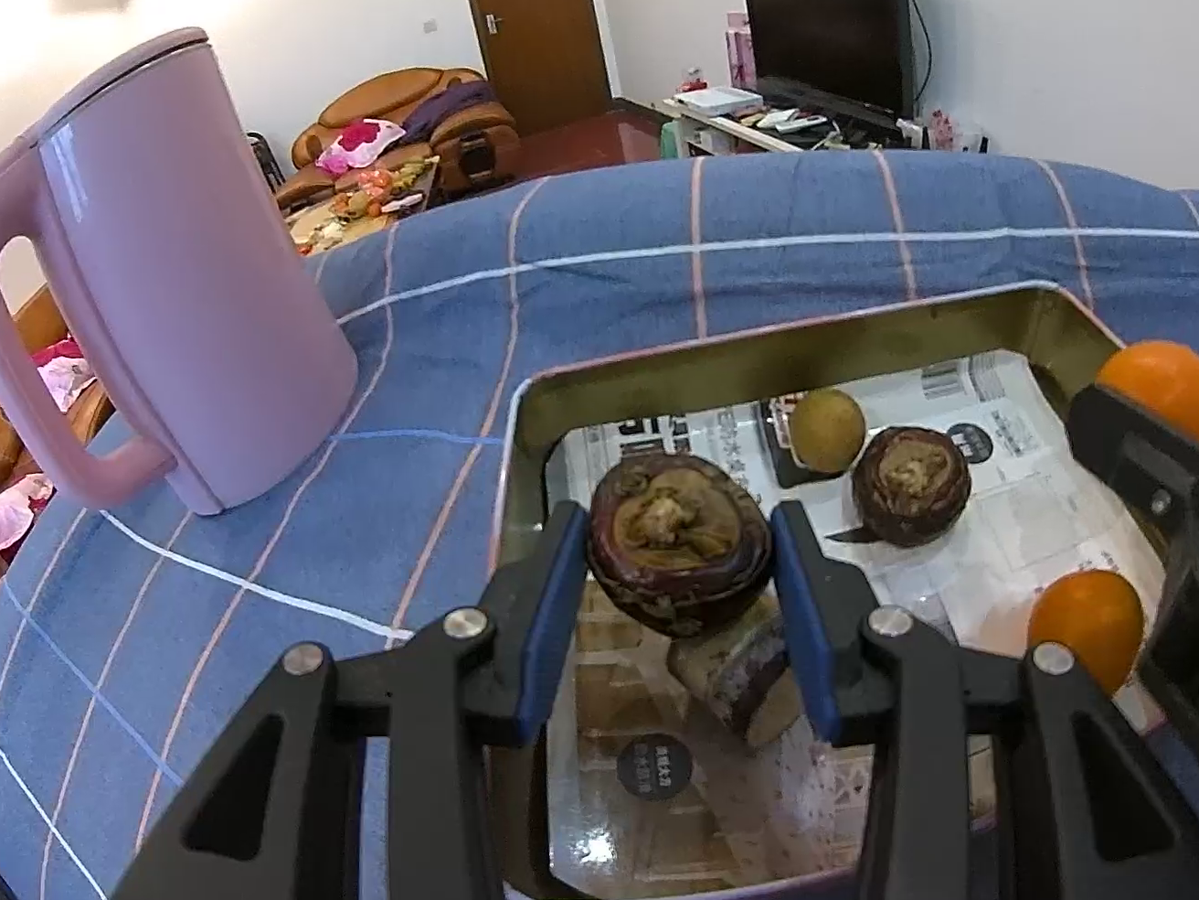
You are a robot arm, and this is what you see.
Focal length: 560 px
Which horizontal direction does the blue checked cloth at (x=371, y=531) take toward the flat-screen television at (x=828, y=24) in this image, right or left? Right.
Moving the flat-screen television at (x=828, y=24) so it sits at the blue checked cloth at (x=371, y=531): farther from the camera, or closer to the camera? Closer.
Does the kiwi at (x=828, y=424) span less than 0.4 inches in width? No.
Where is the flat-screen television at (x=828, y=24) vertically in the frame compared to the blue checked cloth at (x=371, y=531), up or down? Up.
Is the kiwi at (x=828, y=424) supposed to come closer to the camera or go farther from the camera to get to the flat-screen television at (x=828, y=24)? Farther.
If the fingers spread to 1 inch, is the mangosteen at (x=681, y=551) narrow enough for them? No.
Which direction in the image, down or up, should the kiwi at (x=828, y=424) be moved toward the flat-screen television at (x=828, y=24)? Up.
